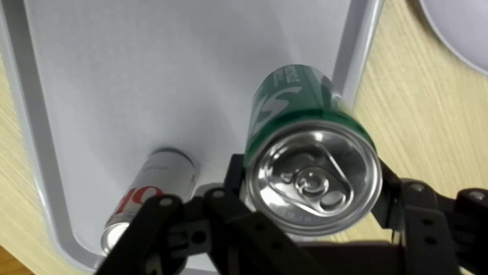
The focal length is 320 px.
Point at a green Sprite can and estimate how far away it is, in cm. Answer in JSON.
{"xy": [312, 168], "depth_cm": 13.3}
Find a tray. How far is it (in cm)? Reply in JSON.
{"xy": [141, 57], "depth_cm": 28.6}
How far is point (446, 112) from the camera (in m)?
0.288
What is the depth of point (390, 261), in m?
0.087
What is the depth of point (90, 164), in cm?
34.7
